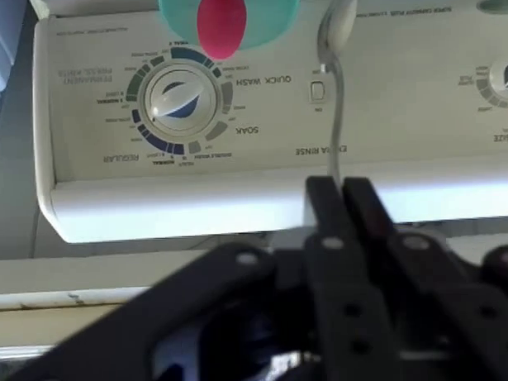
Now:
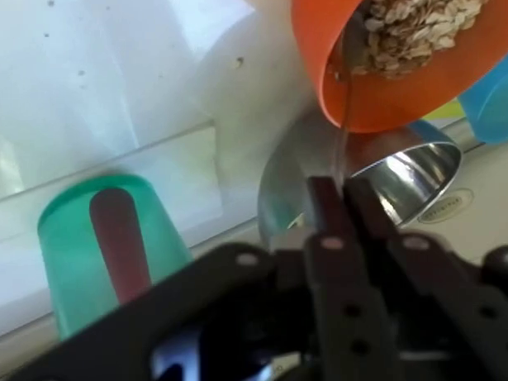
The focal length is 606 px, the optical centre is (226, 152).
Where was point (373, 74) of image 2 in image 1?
out of view
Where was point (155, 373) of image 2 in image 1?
on the gripper
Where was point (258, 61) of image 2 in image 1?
out of view
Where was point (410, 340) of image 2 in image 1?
on the gripper
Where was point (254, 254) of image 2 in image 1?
on the gripper
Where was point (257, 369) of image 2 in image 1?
on the gripper
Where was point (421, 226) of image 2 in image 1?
[477, 12]
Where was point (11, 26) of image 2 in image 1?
out of view
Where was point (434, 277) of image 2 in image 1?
on the gripper
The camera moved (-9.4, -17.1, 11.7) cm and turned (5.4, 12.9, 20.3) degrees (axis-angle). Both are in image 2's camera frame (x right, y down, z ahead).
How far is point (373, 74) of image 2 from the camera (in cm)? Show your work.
Same point in image 1: out of view, so can't triangulate
Depth by eye ≈ 30.0 cm
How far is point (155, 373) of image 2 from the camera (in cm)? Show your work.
Same point in image 1: it moves with the camera, so can't triangulate
Depth by eye ≈ 9.3 cm
